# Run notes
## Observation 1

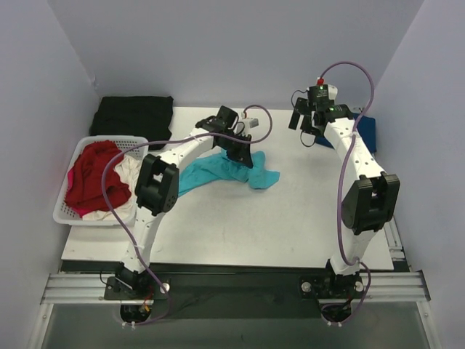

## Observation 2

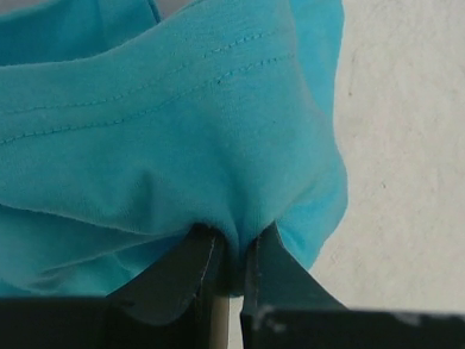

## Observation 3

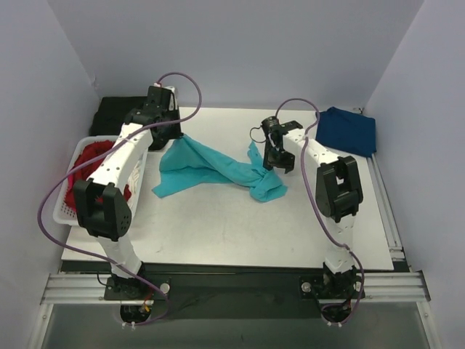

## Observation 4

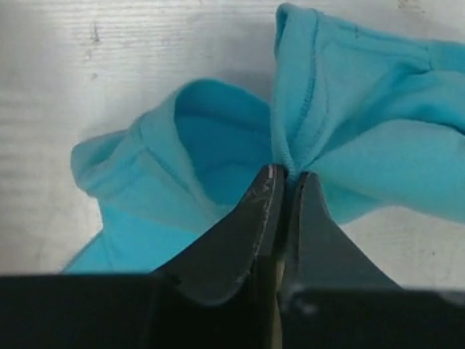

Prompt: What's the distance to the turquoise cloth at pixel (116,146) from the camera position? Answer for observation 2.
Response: The turquoise cloth at pixel (116,146) sits about 4.8 inches away.

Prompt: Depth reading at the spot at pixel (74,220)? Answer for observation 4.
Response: I'd say 13.6 inches.

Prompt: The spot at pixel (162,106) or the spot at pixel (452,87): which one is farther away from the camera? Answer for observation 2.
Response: The spot at pixel (452,87) is farther.

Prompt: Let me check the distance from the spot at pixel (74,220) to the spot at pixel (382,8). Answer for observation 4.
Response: Approximately 9.2 inches.

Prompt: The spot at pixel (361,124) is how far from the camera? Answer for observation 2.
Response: 10.4 inches.

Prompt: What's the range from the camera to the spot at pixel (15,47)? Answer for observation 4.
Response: I'd say 12.5 inches.

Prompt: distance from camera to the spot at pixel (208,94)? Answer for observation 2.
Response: The spot at pixel (208,94) sits about 4.7 inches away.

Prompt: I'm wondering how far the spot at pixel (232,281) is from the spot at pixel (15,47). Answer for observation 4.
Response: I'd say 11.3 inches.

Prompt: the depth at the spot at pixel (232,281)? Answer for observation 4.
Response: Close to 3.0 inches.

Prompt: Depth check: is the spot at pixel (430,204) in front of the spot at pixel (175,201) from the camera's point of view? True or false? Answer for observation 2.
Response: False.

